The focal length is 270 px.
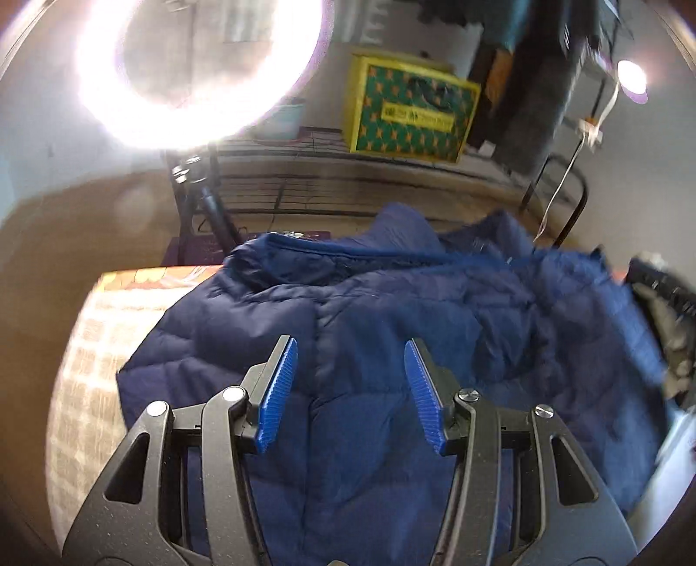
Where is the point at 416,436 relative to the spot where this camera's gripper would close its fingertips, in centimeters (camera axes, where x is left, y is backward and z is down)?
(-4.1, -0.9, 6.3)

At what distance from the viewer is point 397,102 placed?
56.8 cm

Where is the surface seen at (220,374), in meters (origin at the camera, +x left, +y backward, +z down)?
(0.086, -0.155, 0.065)

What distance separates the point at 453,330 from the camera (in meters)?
0.191

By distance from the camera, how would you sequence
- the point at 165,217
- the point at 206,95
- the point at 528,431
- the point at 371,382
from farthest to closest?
the point at 165,217
the point at 206,95
the point at 371,382
the point at 528,431

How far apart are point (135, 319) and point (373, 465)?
0.792 ft

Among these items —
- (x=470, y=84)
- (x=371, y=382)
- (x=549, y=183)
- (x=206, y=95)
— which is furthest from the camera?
(x=549, y=183)

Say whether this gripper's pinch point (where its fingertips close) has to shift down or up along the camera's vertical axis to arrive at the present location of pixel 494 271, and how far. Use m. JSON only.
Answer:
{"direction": "up", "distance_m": 0.041}

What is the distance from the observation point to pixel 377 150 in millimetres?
666

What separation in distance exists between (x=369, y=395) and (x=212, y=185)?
12.01 inches

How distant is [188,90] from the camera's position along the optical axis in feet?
0.617

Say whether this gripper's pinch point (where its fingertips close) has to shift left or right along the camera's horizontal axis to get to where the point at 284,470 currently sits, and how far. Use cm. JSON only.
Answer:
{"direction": "left", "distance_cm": 3.6}

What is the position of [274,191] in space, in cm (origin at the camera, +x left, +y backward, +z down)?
(26.5, -89.1, -30.1)

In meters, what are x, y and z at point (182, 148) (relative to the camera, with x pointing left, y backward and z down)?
(0.185, -0.229, -0.142)

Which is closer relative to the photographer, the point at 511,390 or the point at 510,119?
the point at 511,390

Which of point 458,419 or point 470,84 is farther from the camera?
point 470,84

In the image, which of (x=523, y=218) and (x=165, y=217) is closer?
(x=165, y=217)

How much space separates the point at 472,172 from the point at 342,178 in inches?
19.35

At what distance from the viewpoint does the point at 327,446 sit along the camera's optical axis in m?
0.130

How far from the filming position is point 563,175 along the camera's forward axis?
0.878 metres

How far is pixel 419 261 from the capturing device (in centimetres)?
24.1

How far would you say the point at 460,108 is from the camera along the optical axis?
22.93 inches

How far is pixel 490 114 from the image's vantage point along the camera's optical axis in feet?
1.988

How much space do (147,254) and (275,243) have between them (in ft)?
2.357

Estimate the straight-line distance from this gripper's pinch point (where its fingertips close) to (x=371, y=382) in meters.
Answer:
0.045

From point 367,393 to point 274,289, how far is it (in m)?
0.101

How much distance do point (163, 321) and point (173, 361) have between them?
4.2 cm
